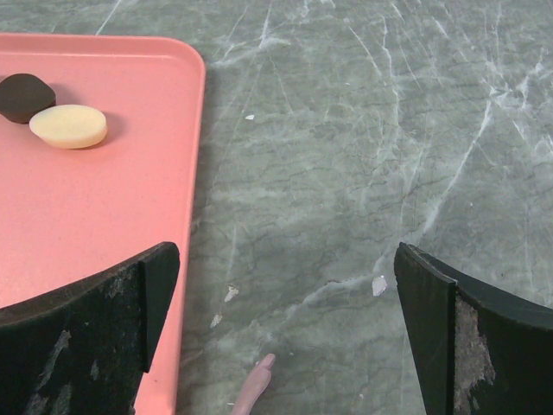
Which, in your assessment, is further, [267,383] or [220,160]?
[220,160]

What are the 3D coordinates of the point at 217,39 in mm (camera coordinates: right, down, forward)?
(-44, -126, 283)

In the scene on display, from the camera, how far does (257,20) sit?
11.59 inches

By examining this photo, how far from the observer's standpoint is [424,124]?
0.250 metres

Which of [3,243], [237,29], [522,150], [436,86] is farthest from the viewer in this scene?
[237,29]

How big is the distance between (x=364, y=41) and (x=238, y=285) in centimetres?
21.1

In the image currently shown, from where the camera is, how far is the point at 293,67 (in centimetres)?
27.2

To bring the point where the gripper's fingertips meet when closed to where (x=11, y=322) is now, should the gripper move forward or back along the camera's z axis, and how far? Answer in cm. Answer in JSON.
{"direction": "back", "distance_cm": 7.3}

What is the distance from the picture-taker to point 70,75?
25.9 cm

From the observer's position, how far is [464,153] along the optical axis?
0.785 ft

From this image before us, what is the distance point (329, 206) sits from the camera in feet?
0.720

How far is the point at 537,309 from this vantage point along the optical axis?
0.249 feet

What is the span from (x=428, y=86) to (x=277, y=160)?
12.9 centimetres

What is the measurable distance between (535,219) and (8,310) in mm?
255

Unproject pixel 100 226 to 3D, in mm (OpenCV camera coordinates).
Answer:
(-95, 10, 209)

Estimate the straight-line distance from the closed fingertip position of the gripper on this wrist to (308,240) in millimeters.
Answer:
62

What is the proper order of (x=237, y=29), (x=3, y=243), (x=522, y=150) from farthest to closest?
(x=237, y=29)
(x=522, y=150)
(x=3, y=243)

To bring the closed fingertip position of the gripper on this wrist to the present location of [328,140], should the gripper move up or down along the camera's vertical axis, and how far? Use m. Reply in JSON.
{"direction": "up", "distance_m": 0.061}

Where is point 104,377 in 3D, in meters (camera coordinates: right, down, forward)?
(-0.044, 0.043, 0.098)

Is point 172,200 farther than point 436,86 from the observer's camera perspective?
No

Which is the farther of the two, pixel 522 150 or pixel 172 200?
pixel 522 150

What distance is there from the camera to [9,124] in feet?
0.785

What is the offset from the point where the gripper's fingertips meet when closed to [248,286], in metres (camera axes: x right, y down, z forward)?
(-0.019, 0.023, 0.048)

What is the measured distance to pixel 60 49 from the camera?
0.873 ft

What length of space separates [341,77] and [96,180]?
6.93 inches

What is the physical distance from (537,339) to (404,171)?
184 millimetres

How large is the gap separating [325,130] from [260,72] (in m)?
0.067
